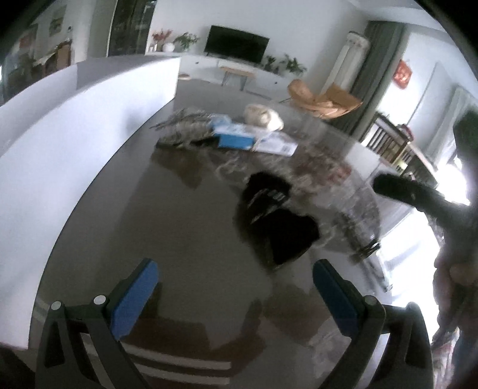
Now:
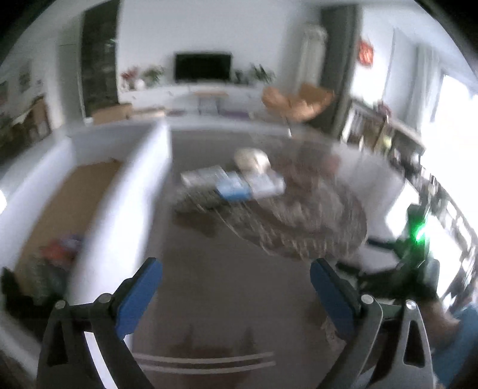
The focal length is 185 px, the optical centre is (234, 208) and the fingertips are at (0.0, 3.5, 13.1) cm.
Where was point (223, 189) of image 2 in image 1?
[220, 128]
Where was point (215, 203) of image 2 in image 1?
[205, 135]
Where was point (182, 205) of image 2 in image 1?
[165, 135]
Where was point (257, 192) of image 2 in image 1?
[261, 144]
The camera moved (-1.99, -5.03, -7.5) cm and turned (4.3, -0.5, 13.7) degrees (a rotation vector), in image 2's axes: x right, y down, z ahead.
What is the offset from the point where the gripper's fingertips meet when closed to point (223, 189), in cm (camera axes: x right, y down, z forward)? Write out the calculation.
In image 1: (220, 128)
Lens distortion: too large to triangulate
Depth by eye ≈ 32.3 cm
Right of the camera ≈ -2.1 cm
Down from the camera ≈ -3.3 cm
Offset = (right, down, depth) − fingertips = (-2.1, -3.3, 32.3) − (0.0, 3.5, 13.1) = (-2.1, -6.8, 19.2) cm
Is that point where the fingertips would close? no
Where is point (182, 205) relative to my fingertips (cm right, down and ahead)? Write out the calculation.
In image 1: (165, 135)
Lens distortion: too large to triangulate
Depth by eye ≈ 32.3 cm
Right of the camera ≈ -9.4 cm
Down from the camera ≈ -0.5 cm
Offset = (right, down, depth) − fingertips = (-9.4, -0.5, 32.3) − (0.0, 3.5, 13.1) = (-9.4, -4.0, 19.2) cm
Is that point where the fingertips would close? no
